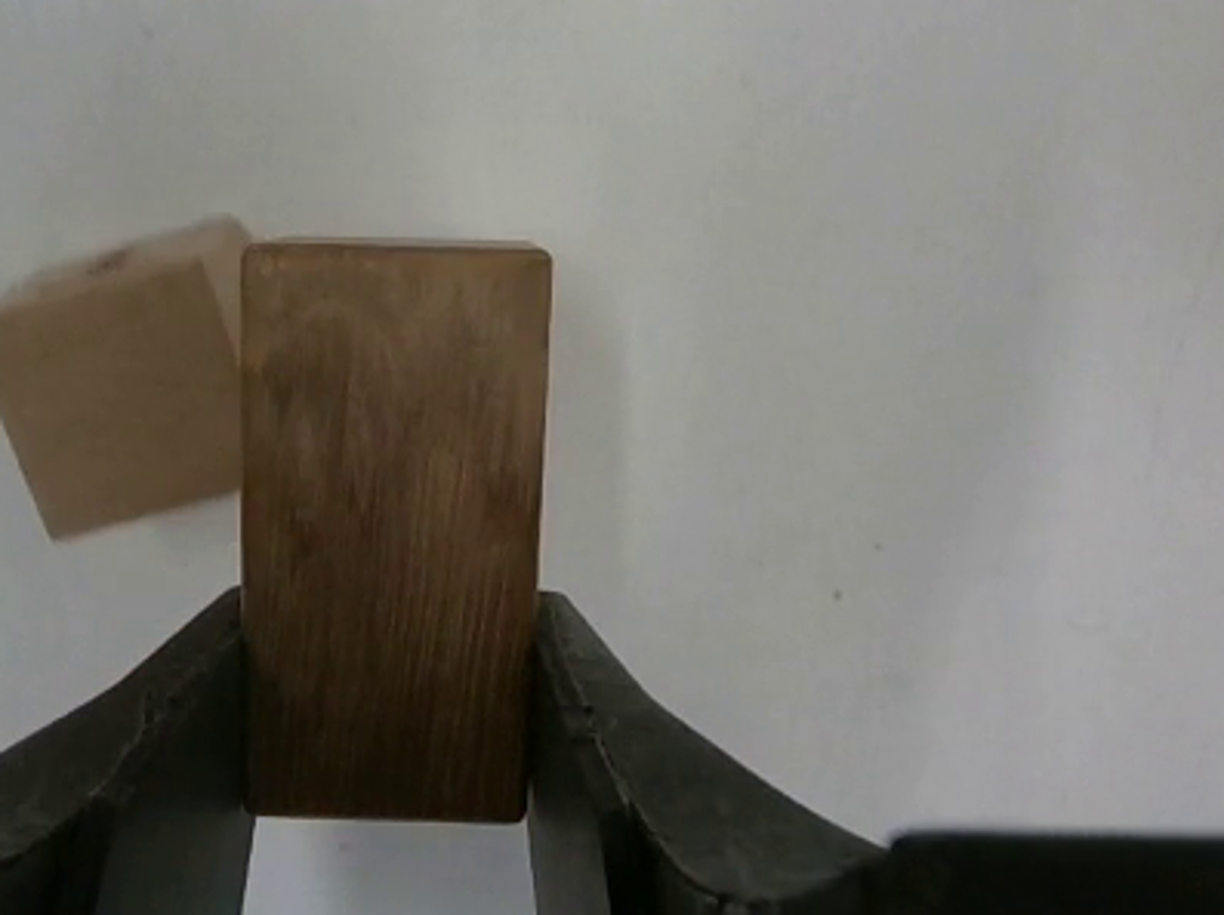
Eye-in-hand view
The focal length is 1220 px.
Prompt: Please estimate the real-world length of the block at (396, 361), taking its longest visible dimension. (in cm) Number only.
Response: 6.3

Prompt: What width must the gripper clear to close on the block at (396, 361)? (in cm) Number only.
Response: 3.1

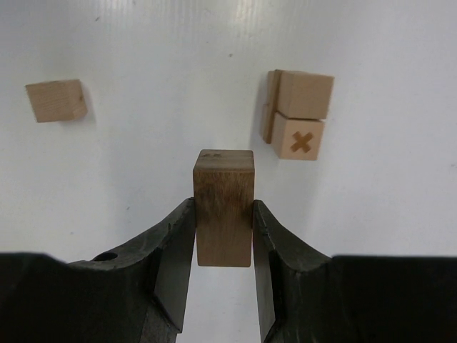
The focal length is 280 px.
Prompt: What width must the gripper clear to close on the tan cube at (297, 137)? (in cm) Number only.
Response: 3.6

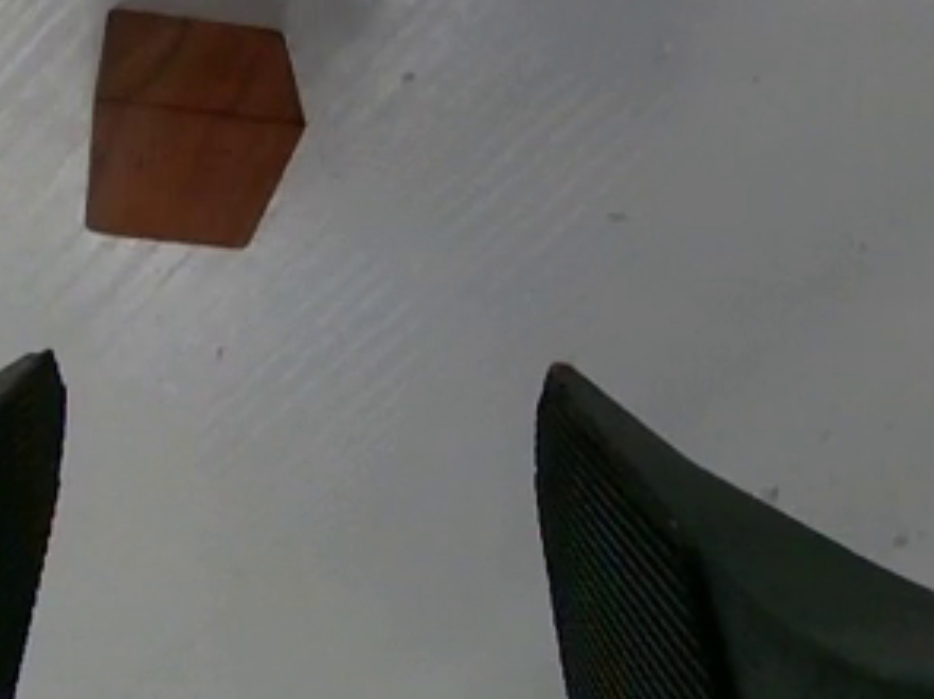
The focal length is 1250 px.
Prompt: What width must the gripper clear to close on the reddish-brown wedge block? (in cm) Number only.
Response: 3.0

